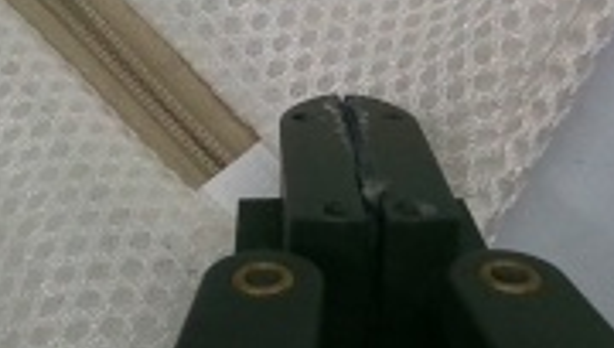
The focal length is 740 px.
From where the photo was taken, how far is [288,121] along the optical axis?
0.299 feet

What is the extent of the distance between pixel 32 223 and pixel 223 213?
0.080 ft

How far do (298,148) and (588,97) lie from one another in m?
0.06

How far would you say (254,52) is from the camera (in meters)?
0.11

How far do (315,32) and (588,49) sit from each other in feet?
0.12

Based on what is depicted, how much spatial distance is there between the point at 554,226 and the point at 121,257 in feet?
0.20

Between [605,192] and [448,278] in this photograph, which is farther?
[605,192]

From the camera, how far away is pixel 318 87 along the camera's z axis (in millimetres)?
104

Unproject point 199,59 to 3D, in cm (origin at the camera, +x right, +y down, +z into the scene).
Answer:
(-1.6, -1.7, 10.8)

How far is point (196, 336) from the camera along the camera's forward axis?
61 millimetres

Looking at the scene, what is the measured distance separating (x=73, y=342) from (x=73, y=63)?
0.138 ft

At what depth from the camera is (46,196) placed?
0.314 feet

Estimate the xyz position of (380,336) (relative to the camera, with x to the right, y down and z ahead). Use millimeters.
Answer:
(7, 16, 76)

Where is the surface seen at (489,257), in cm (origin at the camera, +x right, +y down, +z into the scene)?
(1.8, 0.8, 7.2)

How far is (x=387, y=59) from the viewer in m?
0.10

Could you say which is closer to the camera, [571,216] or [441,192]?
[441,192]

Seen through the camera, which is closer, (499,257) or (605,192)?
(499,257)

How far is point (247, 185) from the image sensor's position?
9.8 centimetres

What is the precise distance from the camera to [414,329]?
7.6 cm

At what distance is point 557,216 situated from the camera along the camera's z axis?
0.11 meters

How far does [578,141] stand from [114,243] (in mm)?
70
